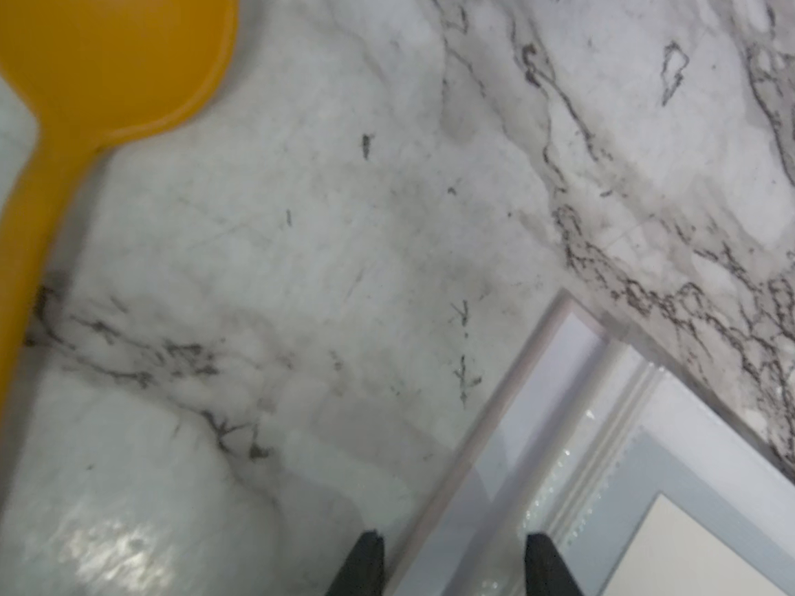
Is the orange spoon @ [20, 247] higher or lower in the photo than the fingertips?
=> Higher.
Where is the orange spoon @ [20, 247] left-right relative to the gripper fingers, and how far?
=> 6.5 centimetres to the left.
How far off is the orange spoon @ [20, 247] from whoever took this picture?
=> Around 6.9 centimetres.
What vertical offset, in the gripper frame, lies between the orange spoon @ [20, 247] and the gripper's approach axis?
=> 6.3 centimetres up.
